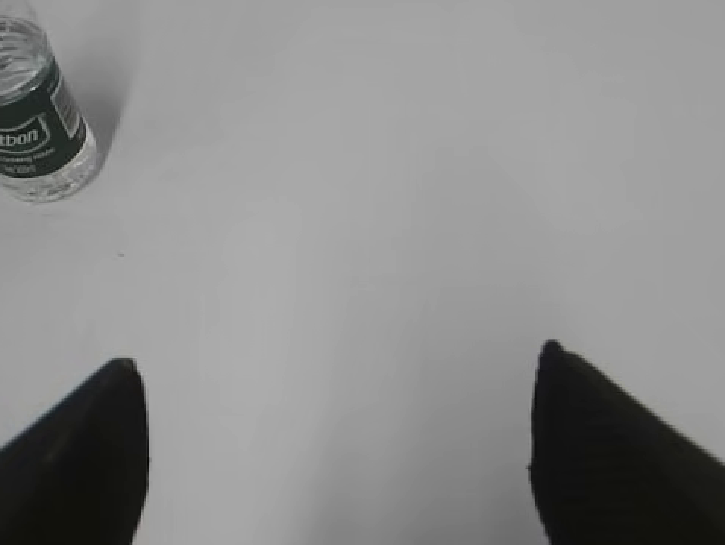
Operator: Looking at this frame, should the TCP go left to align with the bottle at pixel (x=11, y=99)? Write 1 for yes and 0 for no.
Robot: 1
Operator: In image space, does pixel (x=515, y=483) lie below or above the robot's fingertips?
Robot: below
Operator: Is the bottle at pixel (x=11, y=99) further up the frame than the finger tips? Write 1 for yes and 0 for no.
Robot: 1
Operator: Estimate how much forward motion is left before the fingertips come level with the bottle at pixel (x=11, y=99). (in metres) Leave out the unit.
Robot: 0.262
